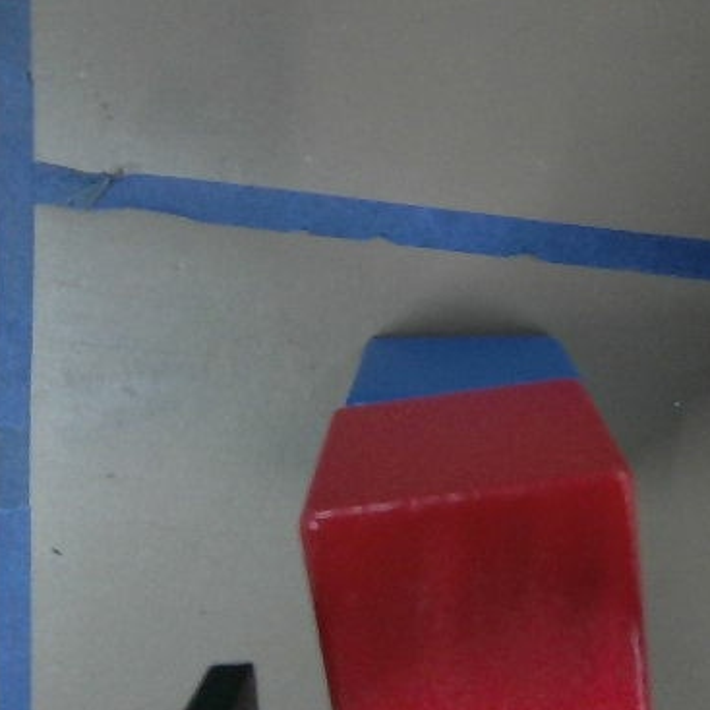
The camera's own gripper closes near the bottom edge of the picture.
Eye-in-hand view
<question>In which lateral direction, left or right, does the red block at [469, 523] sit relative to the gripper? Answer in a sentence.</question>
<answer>I'm going with left.</answer>
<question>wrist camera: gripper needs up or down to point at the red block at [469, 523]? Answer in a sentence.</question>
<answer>Move up in the image.</answer>
